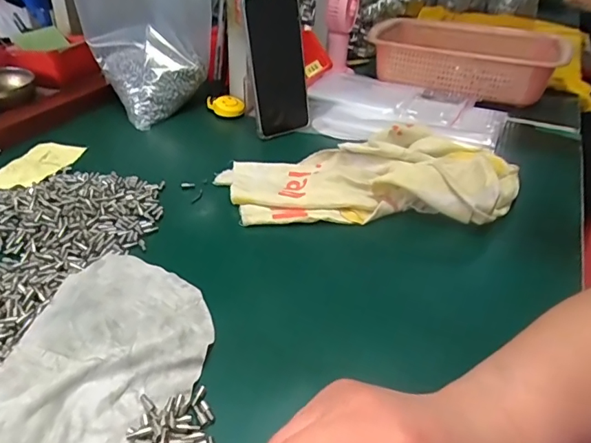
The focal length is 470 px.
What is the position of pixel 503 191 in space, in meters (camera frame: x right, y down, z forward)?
(0.202, -0.029, 0.464)

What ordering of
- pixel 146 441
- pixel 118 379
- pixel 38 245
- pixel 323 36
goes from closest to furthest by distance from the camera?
pixel 146 441 → pixel 118 379 → pixel 38 245 → pixel 323 36

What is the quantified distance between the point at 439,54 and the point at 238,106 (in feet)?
0.99

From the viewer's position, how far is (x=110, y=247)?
404mm

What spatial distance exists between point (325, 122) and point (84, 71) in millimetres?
356

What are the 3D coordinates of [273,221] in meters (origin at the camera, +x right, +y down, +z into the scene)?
(-0.021, 0.000, 0.444)

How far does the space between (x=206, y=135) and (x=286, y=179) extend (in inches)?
8.36

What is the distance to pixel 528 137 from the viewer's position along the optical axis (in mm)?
656

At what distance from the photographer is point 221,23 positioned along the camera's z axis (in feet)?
2.09

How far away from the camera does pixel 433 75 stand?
72.2 cm

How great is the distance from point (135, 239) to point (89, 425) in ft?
0.58

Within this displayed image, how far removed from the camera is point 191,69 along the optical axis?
2.102ft

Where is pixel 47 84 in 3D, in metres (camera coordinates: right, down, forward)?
(-0.356, -0.196, 0.664)

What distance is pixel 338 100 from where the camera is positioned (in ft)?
2.25

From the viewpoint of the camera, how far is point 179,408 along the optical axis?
27.8 centimetres

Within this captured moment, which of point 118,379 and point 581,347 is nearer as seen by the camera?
point 581,347

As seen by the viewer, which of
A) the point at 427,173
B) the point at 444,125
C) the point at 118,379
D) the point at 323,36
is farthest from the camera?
the point at 323,36

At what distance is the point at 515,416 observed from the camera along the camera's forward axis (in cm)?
21.1

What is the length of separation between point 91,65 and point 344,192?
0.43m

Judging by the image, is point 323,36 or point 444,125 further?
point 323,36

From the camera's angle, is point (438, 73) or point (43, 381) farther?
point (438, 73)

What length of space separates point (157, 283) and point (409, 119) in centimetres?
41.9

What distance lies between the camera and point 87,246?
0.40 metres
